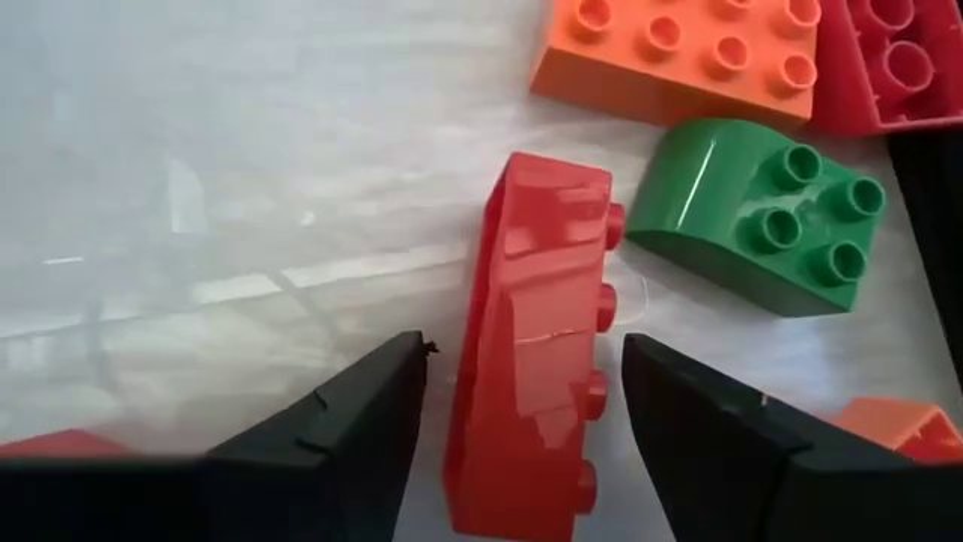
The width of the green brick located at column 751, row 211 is 3.5 centimeters.
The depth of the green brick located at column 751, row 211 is 10.3 centimeters.
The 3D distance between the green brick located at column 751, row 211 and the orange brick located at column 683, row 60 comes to 3.6 centimeters.
